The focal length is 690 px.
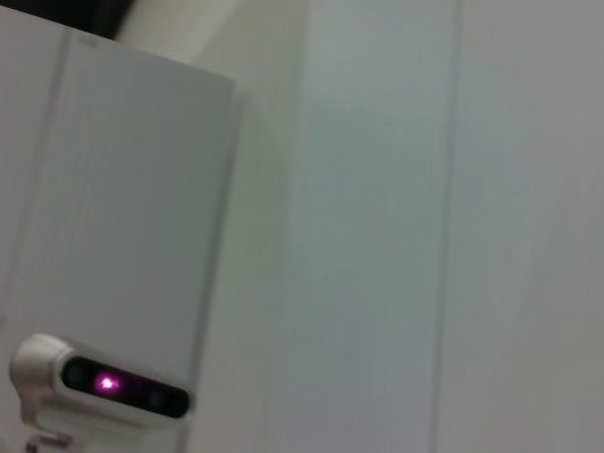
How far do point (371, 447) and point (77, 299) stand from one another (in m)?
0.599

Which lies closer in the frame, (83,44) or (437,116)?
(437,116)

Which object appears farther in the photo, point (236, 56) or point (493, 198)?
point (236, 56)

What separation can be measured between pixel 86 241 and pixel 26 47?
319mm

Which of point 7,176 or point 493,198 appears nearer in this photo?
point 493,198

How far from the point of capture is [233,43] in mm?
1305

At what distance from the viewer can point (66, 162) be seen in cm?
111.1

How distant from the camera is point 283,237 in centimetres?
94.9

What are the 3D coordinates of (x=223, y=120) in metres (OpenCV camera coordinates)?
(-0.140, -0.188, 1.227)

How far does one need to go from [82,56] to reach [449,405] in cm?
85.1

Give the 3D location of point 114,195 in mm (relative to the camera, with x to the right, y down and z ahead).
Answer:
(-306, -50, 1136)

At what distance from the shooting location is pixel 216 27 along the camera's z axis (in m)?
1.425

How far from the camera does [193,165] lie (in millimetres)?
1197

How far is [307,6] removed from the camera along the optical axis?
102.7cm

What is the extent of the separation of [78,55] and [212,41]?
14.15 inches

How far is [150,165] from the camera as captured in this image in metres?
1.167

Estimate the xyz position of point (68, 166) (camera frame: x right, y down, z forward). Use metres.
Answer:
(-0.371, -0.096, 1.112)

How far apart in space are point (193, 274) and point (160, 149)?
219mm

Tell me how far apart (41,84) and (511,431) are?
35.54 inches

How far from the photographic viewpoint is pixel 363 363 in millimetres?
714

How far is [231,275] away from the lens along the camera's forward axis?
42.99 inches
